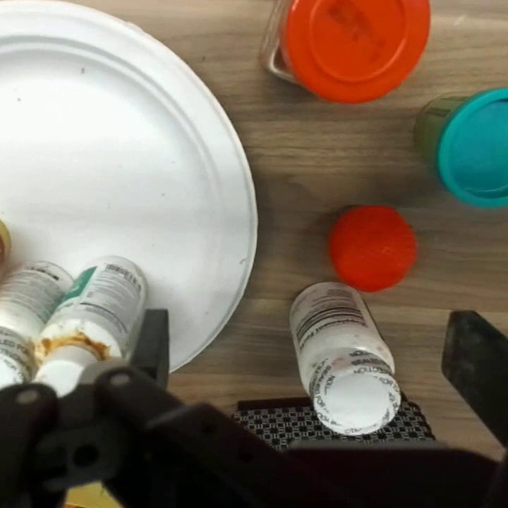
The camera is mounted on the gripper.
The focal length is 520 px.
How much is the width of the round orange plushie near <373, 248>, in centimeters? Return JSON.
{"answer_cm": 4.4}

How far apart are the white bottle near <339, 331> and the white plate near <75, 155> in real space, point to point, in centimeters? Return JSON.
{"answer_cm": 16.7}

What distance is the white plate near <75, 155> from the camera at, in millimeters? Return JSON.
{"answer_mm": 281}

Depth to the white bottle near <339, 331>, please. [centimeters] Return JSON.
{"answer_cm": 24.9}

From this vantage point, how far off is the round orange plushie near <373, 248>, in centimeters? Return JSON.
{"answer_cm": 25.3}

